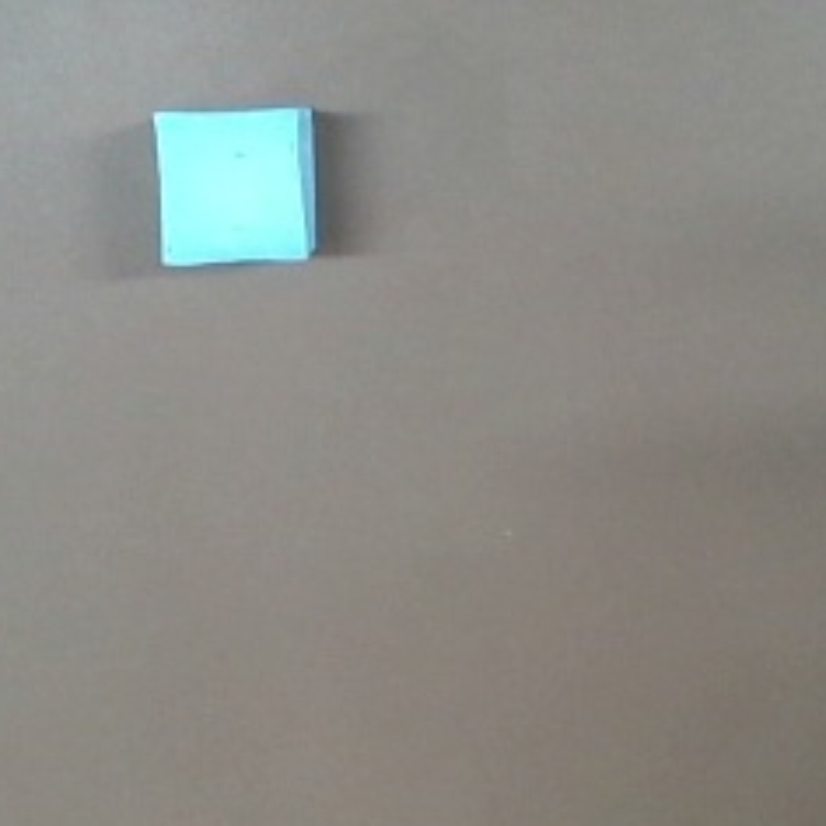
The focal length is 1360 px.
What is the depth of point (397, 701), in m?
0.66
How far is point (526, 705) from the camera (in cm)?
65.5
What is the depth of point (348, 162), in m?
0.59
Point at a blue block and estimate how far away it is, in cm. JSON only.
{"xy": [232, 166], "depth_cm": 54.3}
